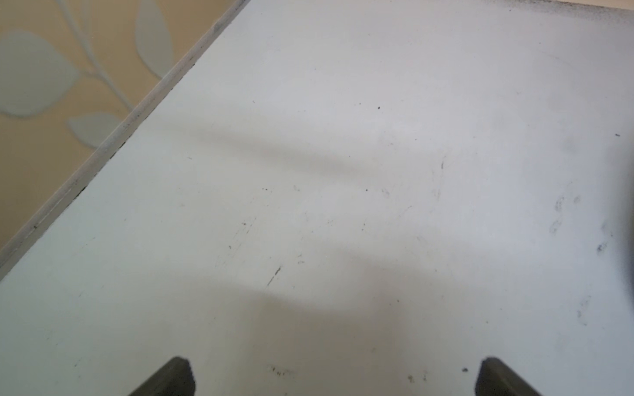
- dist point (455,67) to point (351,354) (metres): 0.231
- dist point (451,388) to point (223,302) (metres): 0.119
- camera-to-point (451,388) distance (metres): 0.125
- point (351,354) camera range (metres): 0.138
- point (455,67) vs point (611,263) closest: point (611,263)
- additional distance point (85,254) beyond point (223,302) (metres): 0.027
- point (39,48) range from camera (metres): 0.208
